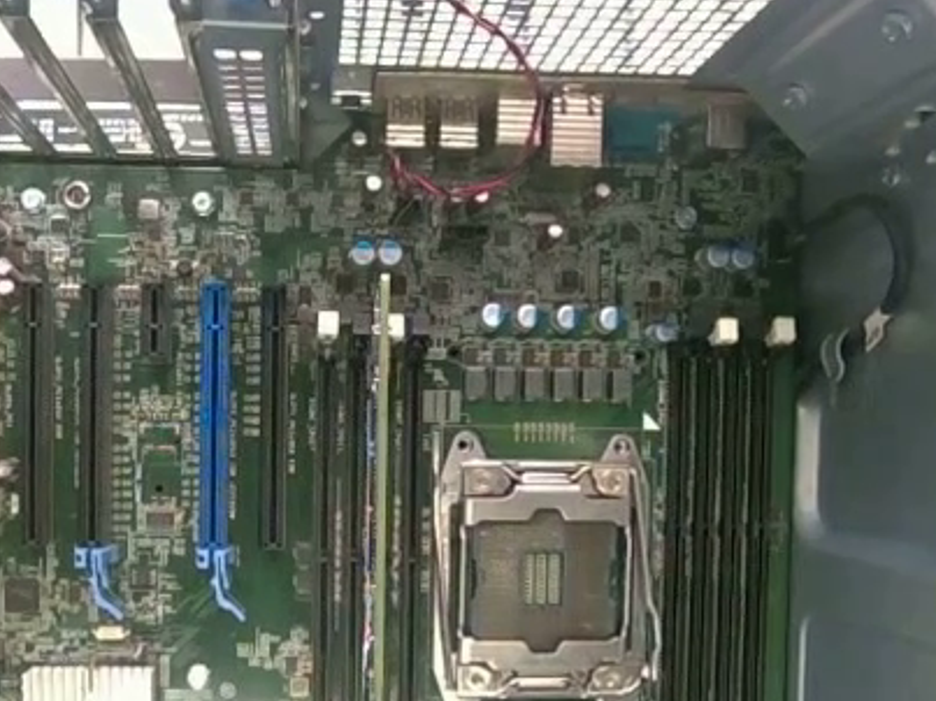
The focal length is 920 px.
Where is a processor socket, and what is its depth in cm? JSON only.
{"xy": [542, 609], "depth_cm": 32.5}
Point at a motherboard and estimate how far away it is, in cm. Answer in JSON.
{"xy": [284, 458], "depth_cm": 32.1}
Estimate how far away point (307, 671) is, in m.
0.326
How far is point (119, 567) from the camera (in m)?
0.322
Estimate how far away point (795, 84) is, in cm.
25.6
